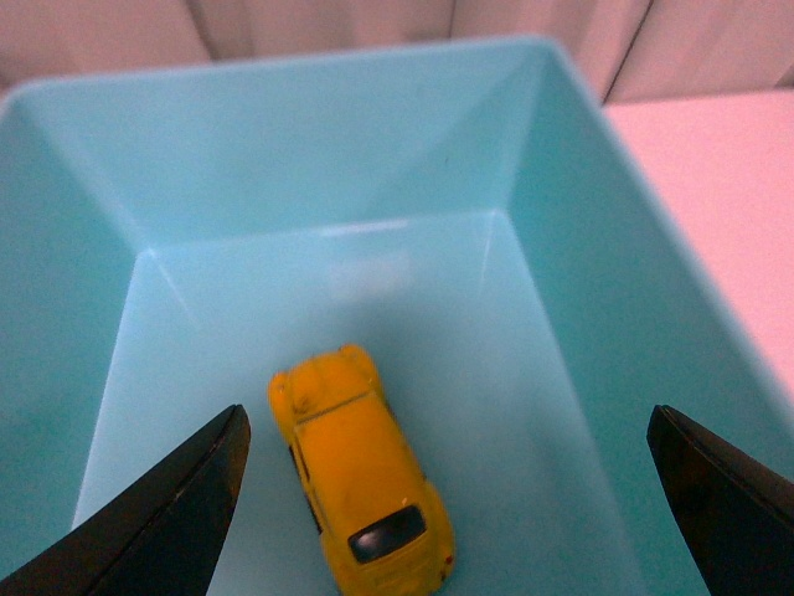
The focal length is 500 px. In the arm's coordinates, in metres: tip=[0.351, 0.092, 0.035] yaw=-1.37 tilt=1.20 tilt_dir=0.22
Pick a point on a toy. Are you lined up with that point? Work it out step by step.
Toy: at (361, 472)
Where the gripper would land if lowered vertically: (428, 523)
Gap right in the image ≈ -0.022 m
Gap up in the image ≈ 0.016 m
Image right, in the arm's axes = (cos(yaw), sin(yaw)) = (cos(-1.37), sin(-1.37)) = (0.199, -0.980)
Image up, in the arm's axes = (-sin(yaw), cos(yaw)) = (0.980, 0.199)
Move = gap right × image right + gap up × image up = -0.022 × (0.199, -0.980) + 0.016 × (0.980, 0.199) = (0.011, 0.025) m
Goal = tip + move = (0.351, 0.092) + (0.011, 0.025) = (0.362, 0.117) m
Distance to move = √(0.011² + 0.025²) = 0.027 m
Lined up (within 0.02 m)? 0.027 ≥ 0.02, so no
